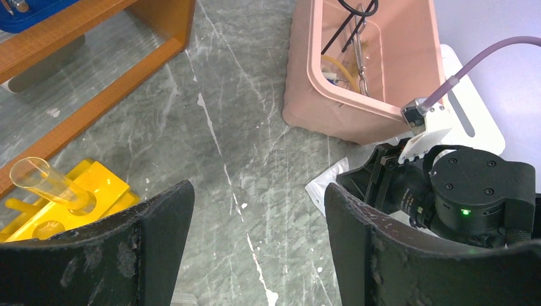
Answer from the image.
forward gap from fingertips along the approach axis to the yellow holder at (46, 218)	0.7 inches
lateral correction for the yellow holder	left
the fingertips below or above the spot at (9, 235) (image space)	above
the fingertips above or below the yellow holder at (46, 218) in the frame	above
